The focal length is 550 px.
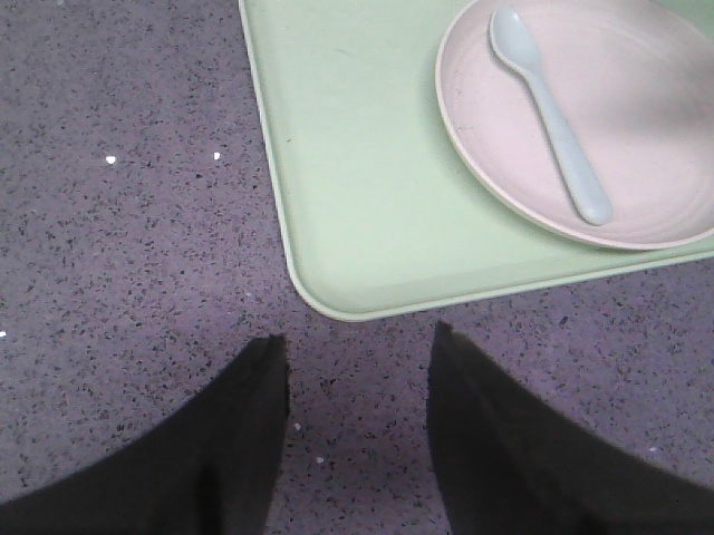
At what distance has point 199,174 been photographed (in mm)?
308

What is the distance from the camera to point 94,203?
29.3 cm

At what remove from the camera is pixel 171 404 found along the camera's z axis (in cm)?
25.5

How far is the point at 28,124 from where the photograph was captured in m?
0.309

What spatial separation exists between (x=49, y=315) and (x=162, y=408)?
0.073 metres

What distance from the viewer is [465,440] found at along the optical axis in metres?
0.092

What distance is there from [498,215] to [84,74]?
258 mm

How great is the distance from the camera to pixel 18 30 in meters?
0.336

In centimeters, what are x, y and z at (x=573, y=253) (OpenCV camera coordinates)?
(12.2, 0.6, 30.9)

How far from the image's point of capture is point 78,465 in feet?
0.787

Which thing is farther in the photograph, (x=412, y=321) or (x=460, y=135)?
(x=460, y=135)

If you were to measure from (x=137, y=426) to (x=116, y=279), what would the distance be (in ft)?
0.242

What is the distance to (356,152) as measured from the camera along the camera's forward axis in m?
0.325

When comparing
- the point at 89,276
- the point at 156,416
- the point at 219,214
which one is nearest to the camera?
the point at 156,416

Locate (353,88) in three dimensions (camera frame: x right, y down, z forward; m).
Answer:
(-0.003, -0.097, 0.345)

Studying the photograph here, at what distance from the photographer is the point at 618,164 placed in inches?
13.15

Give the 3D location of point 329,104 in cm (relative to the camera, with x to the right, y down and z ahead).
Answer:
(-1.7, -8.6, 33.8)

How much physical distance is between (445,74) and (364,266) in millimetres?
131

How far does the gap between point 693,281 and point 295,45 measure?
0.278 meters

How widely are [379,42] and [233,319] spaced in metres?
0.207

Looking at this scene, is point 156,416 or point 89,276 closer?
point 156,416

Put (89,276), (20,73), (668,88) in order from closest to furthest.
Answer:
(89,276) < (20,73) < (668,88)
